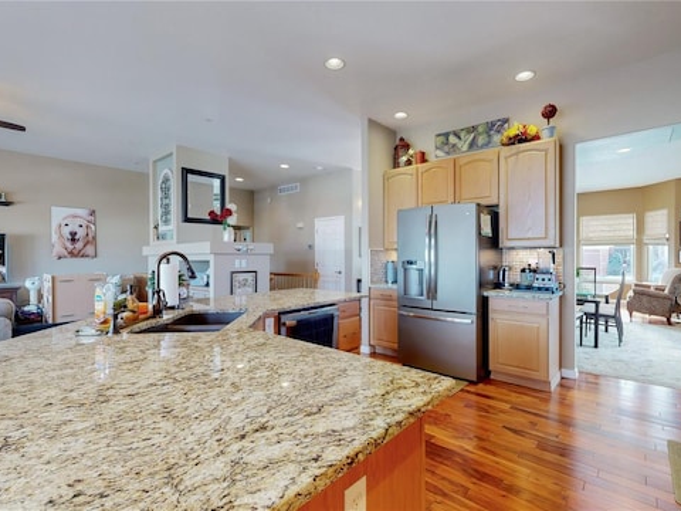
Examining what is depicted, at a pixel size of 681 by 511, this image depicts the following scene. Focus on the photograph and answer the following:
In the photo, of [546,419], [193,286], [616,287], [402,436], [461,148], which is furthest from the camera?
[616,287]

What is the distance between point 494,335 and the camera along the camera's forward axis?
319cm

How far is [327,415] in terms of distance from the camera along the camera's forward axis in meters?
0.74

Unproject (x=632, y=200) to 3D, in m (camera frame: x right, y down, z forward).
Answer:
(6.26, -1.17, 7.20)

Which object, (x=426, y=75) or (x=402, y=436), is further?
(x=426, y=75)

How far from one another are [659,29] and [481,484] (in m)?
3.29

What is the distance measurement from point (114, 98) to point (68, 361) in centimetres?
345

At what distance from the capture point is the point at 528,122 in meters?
3.42

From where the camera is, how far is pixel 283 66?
9.83 ft

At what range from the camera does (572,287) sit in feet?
10.4

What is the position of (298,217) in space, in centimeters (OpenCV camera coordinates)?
(-89, -82, 772)

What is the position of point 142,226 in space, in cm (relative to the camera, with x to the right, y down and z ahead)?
(-376, -56, 691)

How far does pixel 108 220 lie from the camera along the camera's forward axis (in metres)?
6.51

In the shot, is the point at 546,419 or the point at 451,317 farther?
the point at 451,317

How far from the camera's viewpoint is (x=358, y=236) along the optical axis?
6.85m

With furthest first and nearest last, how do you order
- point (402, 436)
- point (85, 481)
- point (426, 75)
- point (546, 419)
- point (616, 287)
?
point (616, 287) → point (426, 75) → point (546, 419) → point (402, 436) → point (85, 481)

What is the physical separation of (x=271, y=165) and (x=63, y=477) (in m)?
6.24

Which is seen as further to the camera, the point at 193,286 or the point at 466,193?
the point at 193,286

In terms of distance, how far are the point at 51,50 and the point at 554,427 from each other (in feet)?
15.2

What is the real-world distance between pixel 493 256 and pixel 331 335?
194cm

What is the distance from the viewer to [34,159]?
579 centimetres

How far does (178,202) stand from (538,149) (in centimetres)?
471

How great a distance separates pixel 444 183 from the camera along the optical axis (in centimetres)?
370
